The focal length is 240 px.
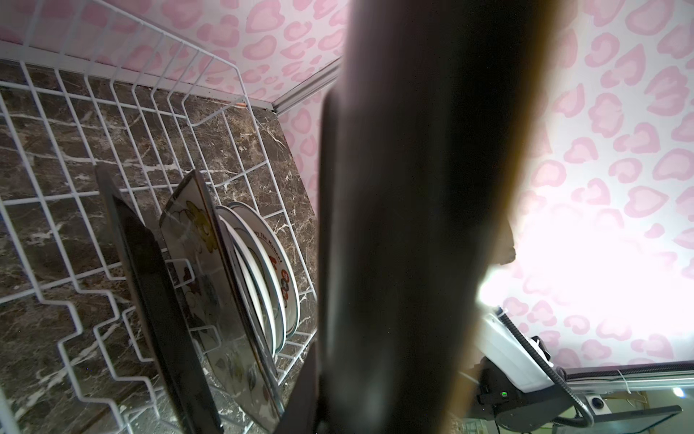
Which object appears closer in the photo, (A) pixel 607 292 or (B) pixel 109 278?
(B) pixel 109 278

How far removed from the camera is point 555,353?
28.66 inches

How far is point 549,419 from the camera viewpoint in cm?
34.6

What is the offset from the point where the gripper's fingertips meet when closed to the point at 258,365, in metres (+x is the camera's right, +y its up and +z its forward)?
(-0.059, -0.052, 0.084)

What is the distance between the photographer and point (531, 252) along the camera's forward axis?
0.68 m

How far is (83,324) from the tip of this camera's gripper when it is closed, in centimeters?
31.7

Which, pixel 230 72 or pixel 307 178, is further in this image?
pixel 307 178

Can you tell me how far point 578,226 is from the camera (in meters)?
0.63

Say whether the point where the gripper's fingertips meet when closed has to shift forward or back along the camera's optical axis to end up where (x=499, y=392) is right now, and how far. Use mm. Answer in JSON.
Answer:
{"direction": "back", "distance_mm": 23}

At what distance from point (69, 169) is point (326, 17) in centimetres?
46.9

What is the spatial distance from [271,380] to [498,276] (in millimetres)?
758

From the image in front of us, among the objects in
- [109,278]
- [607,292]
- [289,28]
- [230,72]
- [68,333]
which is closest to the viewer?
[68,333]

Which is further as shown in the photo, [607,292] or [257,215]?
[607,292]

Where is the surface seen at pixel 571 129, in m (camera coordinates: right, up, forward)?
(0.562, 0.197, 0.586)

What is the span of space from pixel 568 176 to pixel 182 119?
34.59 inches

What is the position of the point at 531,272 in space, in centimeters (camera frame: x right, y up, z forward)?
(55.1, -14.9, 69.3)

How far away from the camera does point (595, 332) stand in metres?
0.68

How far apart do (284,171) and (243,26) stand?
1.057 feet

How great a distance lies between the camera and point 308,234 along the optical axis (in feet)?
2.29

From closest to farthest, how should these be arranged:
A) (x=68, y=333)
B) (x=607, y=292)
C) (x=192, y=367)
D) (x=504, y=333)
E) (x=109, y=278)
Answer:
(x=192, y=367), (x=68, y=333), (x=109, y=278), (x=504, y=333), (x=607, y=292)

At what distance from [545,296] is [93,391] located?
95.8 centimetres

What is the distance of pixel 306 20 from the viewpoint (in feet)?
1.52

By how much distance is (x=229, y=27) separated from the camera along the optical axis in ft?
1.32

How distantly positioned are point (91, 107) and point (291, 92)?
0.51 metres

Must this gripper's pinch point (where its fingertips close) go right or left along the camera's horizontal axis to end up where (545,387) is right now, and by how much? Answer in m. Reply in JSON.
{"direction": "right", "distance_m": 0.297}

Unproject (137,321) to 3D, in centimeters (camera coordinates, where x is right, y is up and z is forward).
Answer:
(-24.6, -12.0, 29.6)

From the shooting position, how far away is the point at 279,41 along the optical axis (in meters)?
0.49
